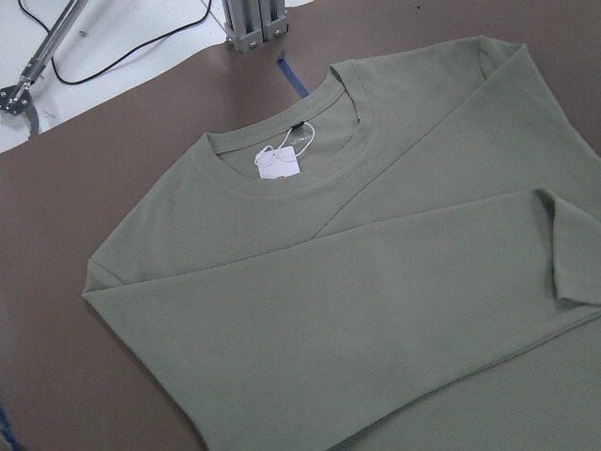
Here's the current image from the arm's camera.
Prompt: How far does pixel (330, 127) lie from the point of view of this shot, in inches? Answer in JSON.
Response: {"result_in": 18.3}

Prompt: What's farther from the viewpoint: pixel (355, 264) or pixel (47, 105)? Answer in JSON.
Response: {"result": "pixel (47, 105)"}

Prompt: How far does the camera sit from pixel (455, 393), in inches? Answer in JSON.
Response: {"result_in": 14.3}

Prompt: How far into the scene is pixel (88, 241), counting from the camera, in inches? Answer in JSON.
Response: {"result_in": 16.6}

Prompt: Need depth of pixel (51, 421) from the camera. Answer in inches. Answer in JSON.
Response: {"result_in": 14.2}

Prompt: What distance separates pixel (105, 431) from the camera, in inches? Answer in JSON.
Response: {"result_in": 14.1}

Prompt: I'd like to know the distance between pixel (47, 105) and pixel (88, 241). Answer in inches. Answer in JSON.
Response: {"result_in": 11.9}

